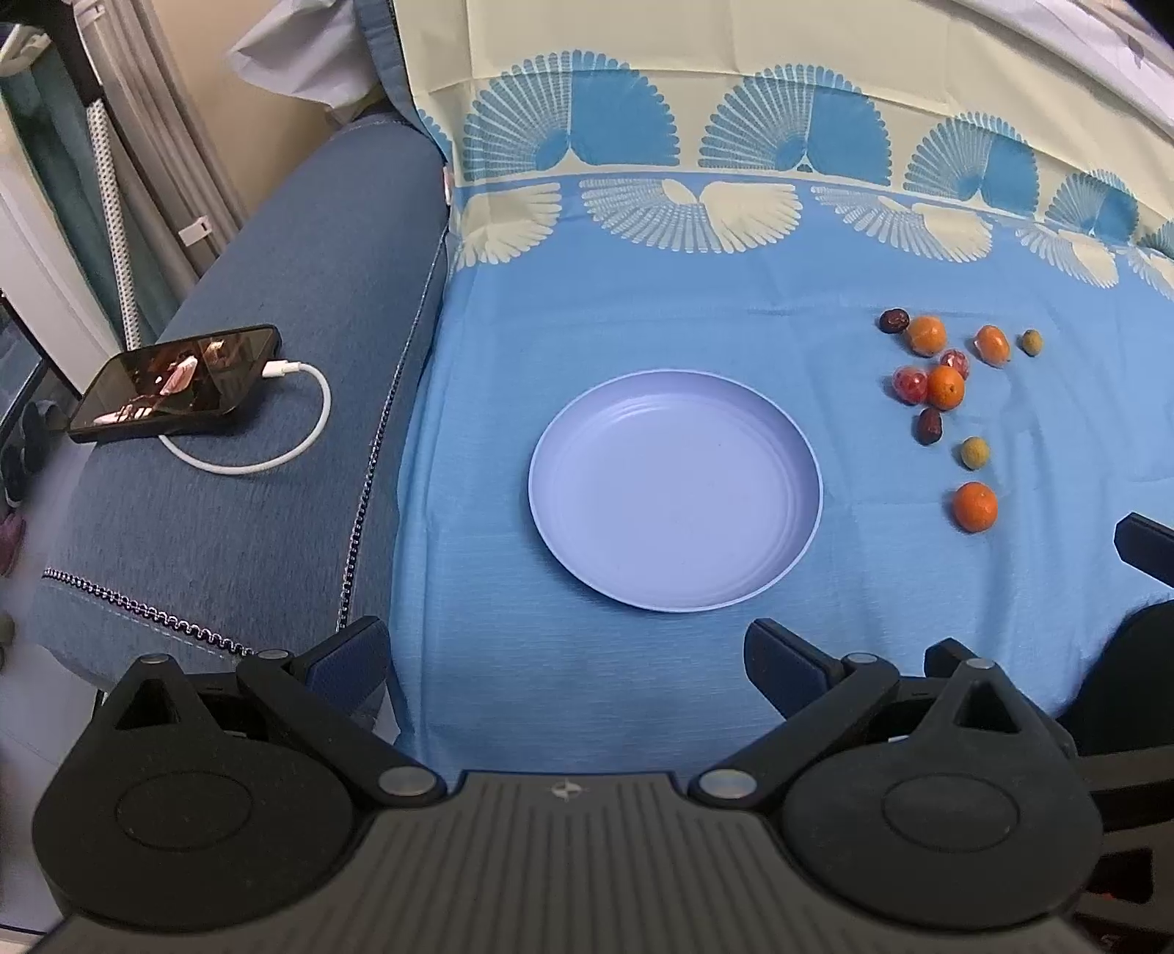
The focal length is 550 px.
Which one is deeper in the image, the lilac plate or the phone? Reply in plain English.
Answer: It would be the lilac plate.
Any idea how wide the lilac plate is (m)? Reply in plain English.
Answer: It measures about 0.199 m.
